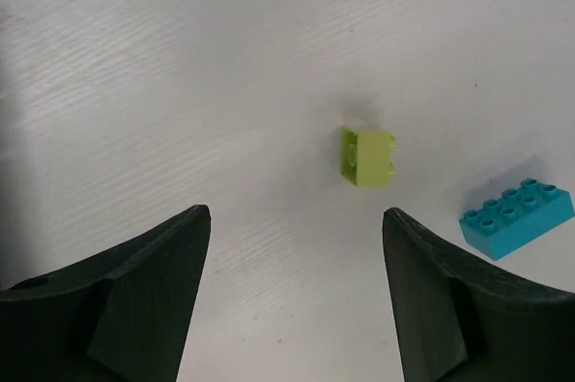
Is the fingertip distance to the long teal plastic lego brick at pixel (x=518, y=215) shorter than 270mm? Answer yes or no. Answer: yes
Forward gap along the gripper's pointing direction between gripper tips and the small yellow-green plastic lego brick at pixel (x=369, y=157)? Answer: about 0.06m
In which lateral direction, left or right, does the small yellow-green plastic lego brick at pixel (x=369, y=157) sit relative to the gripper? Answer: right
